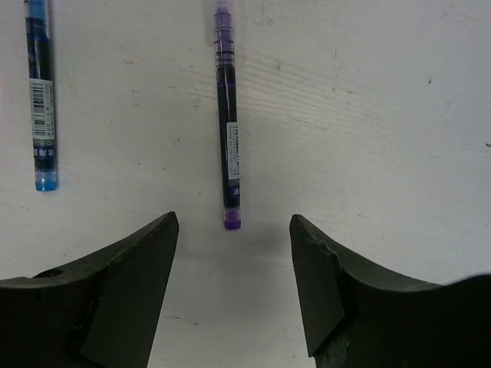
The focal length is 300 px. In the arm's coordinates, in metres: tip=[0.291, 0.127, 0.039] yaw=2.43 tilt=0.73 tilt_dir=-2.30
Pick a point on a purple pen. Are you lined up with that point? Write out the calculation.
Purple pen: at (224, 32)
Spot straight below the gripper: (234, 214)
Error right in the picture: about -0.005 m
Error up in the picture: about 0.093 m
Picture right, in the arm's axes = (cos(yaw), sin(yaw)) = (cos(2.43), sin(2.43)) = (-0.757, 0.653)
Picture up, in the arm's axes = (-sin(yaw), cos(yaw)) = (-0.653, -0.757)
Move = error right * picture right + error up * picture up = -0.005 * (-0.757, 0.653) + 0.093 * (-0.653, -0.757) = (-0.057, -0.074) m
New position = tip + move = (0.291, 0.127) + (-0.057, -0.074) = (0.234, 0.053) m
Length of the move = sqrt((-0.057)^2 + (-0.074)^2) = 0.093 m
Lined up (within 0.02 m)? 0.093 >= 0.02, so no
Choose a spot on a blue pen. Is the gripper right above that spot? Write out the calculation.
Blue pen: at (43, 178)
Spot straight below the gripper: (234, 214)
Error right in the picture: about -0.102 m
Error up in the picture: about 0.020 m
Picture right, in the arm's axes = (cos(yaw), sin(yaw)) = (cos(2.43), sin(2.43)) = (-0.757, 0.653)
Picture up, in the arm's axes = (-sin(yaw), cos(yaw)) = (-0.653, -0.757)
Move = error right * picture right + error up * picture up = -0.102 * (-0.757, 0.653) + 0.020 * (-0.653, -0.757) = (0.064, -0.082) m
New position = tip + move = (0.291, 0.127) + (0.064, -0.082) = (0.355, 0.045) m
Length of the move = sqrt(0.064^2 + (-0.082)^2) = 0.104 m
Lined up (within 0.02 m)? 0.104 >= 0.02, so no
